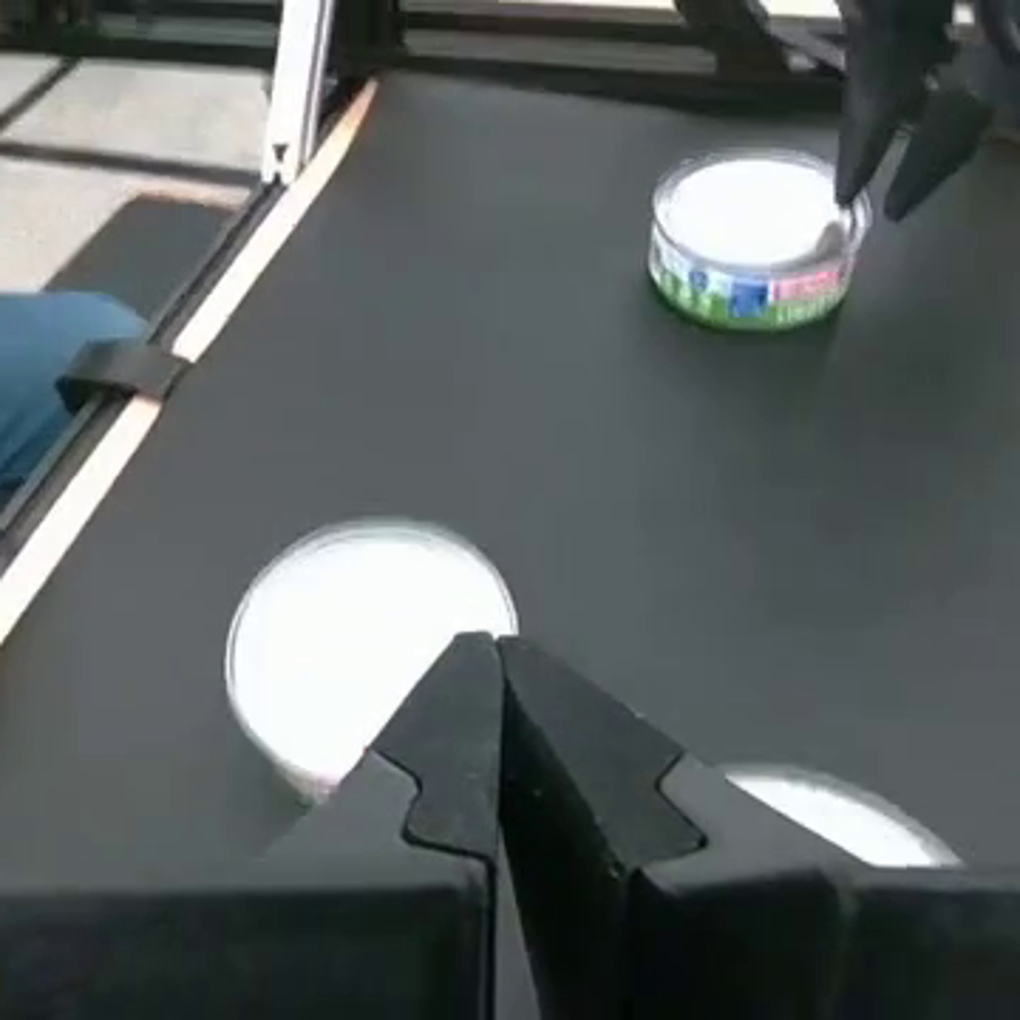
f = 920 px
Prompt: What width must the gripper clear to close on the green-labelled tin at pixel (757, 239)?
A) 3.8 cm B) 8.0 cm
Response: B

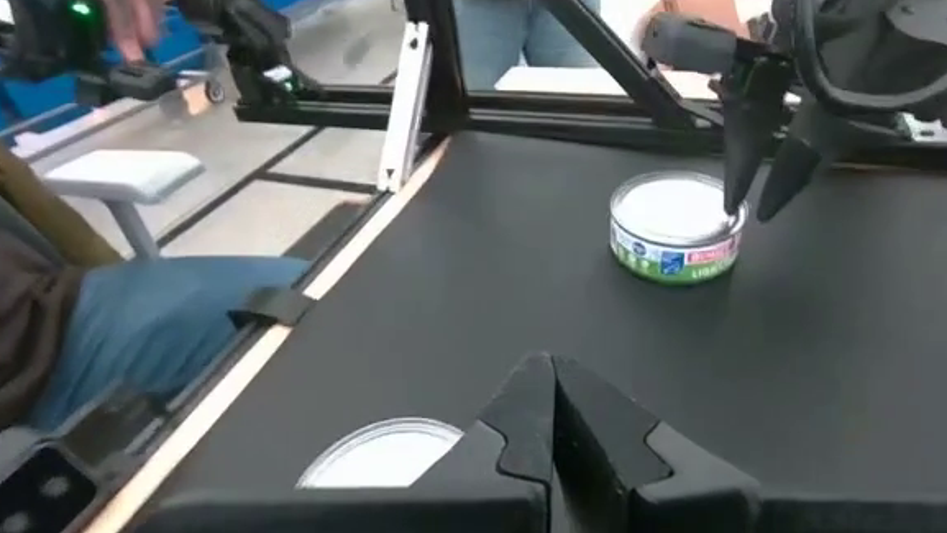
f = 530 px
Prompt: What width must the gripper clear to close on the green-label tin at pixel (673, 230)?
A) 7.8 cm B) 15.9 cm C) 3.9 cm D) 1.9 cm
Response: A

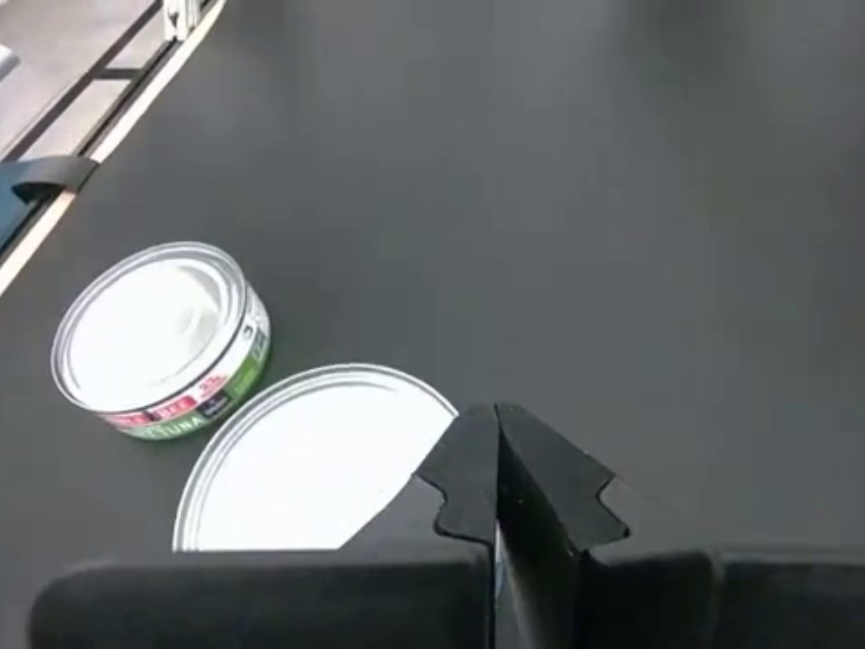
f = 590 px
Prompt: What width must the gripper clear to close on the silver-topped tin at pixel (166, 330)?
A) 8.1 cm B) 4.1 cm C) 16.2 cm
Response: A

